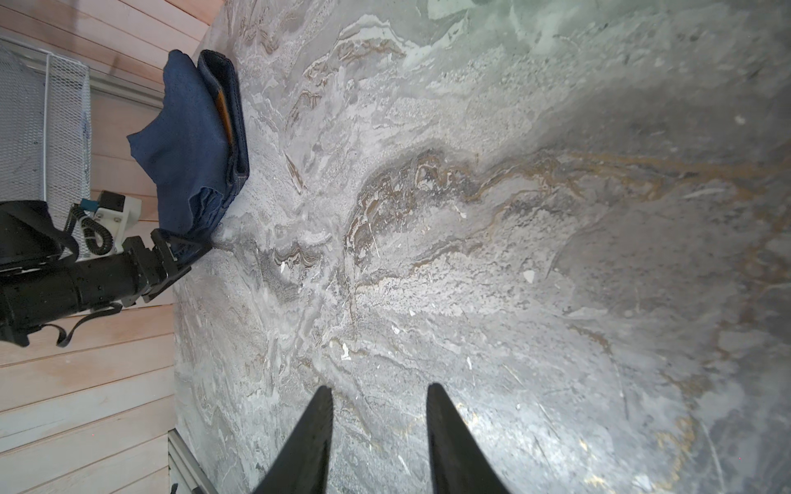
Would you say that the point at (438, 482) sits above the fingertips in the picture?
no
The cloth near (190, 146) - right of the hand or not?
no
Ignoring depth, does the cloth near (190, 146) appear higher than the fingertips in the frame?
yes
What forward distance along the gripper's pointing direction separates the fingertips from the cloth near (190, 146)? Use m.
0.35
